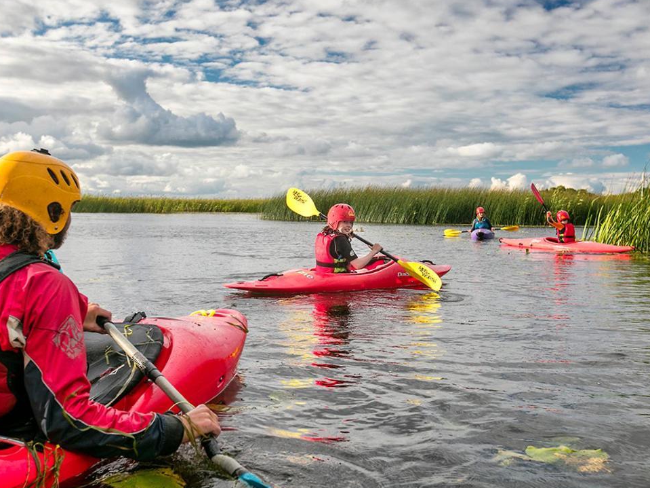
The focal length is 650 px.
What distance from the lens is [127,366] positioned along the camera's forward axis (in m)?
3.51

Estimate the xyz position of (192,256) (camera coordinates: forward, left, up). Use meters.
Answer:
(14.46, 2.97, -0.29)

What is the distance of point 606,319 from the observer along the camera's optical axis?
7.24 metres

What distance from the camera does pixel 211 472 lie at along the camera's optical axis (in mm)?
3140

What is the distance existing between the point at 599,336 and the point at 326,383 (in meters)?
3.14

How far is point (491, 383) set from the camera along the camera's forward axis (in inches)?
184

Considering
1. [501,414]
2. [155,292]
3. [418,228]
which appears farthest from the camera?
[418,228]

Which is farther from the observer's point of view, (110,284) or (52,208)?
(110,284)

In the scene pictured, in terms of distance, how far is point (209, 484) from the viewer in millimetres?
3011

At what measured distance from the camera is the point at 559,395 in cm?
442

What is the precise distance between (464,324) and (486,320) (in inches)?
14.5

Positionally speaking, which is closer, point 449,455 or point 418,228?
point 449,455

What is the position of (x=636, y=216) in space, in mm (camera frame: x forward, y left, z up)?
(14861, -7140, 620)

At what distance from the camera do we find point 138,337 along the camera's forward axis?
3841 mm

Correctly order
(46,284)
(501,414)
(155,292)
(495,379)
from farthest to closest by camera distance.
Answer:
(155,292) → (495,379) → (501,414) → (46,284)

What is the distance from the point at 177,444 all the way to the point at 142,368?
556 mm

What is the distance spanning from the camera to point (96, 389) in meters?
3.32

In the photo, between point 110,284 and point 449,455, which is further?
point 110,284

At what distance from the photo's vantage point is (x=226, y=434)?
12.0ft

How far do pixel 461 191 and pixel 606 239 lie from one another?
1152cm

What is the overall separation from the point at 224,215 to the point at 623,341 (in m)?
36.4

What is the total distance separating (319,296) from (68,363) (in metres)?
6.34

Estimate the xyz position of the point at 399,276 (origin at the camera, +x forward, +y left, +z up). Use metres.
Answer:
(9.43, -1.09, -0.47)
